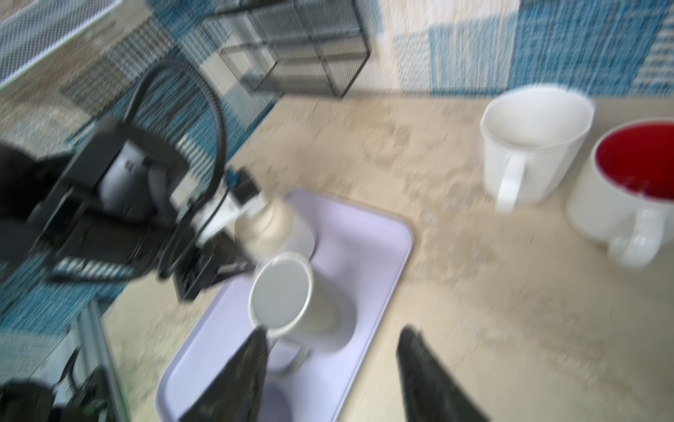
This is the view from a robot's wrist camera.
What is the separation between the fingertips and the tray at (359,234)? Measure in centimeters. 27.4
